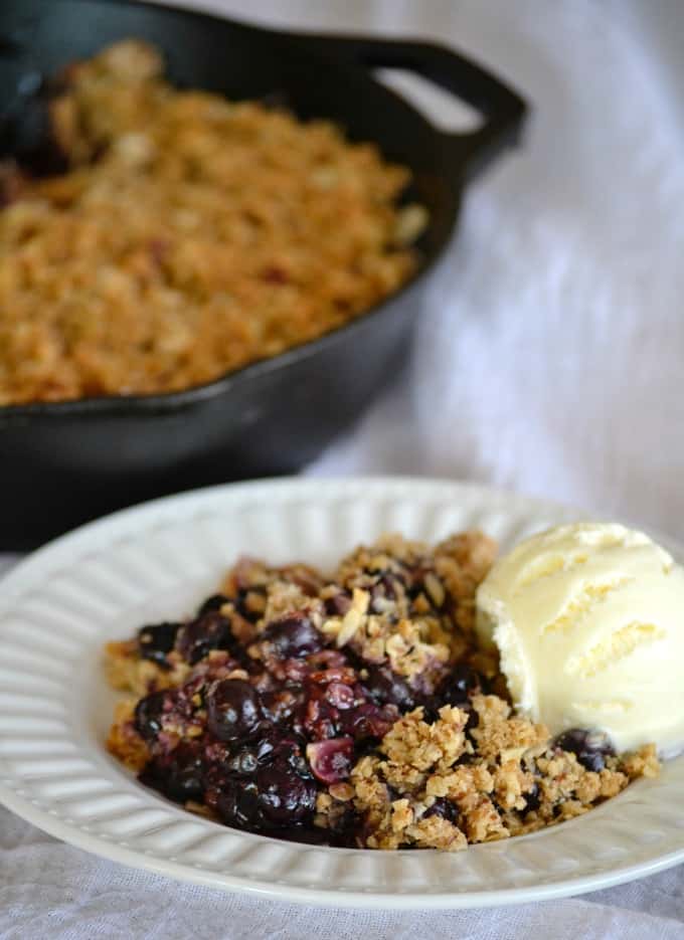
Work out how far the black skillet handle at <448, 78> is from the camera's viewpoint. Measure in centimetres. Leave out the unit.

66.8

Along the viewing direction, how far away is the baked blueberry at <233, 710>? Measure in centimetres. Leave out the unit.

42.4

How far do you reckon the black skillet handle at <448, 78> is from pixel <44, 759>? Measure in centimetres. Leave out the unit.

32.5

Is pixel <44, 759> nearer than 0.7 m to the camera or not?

Yes

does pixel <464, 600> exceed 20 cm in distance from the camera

Yes

